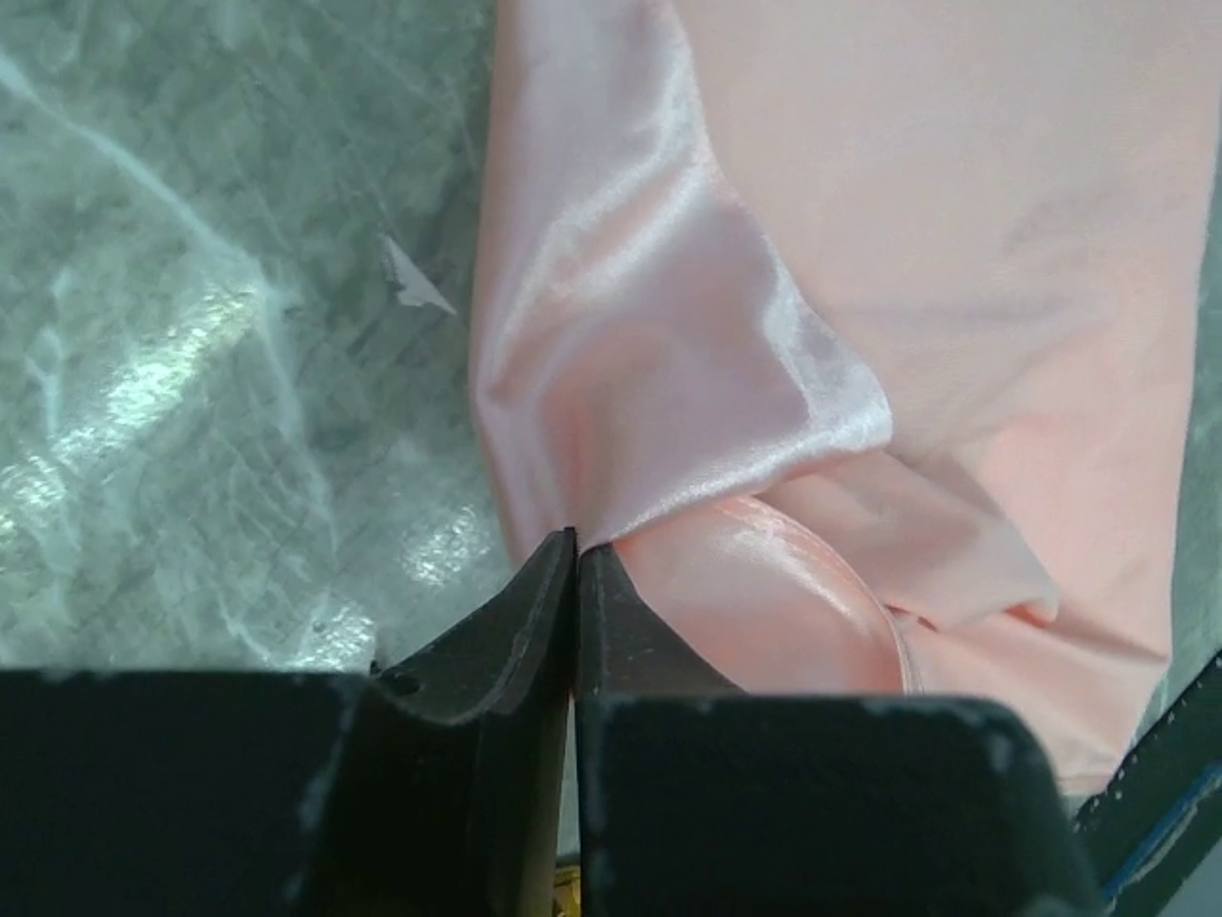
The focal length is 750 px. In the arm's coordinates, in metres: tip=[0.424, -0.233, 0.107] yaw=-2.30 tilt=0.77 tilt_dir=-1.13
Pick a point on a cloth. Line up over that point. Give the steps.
Cloth: at (778, 247)
Spot straight below the gripper: (533, 510)
Offset right in the image: about 0.096 m
Offset up in the image: about 0.070 m
Image right, in the arm's axes = (cos(yaw), sin(yaw)) = (cos(-2.30), sin(-2.30)) = (-0.666, -0.746)
Image up, in the arm's axes = (-sin(yaw), cos(yaw)) = (0.746, -0.666)
Move = offset right * image right + offset up * image up = 0.096 * (-0.666, -0.746) + 0.070 * (0.746, -0.666) = (-0.012, -0.118) m
New position = tip + move = (0.424, -0.233) + (-0.012, -0.118) = (0.412, -0.351) m
Length of the move = sqrt((-0.012)^2 + (-0.118)^2) = 0.119 m
Lined up already (within 0.02 m)? 0.119 >= 0.02, so no
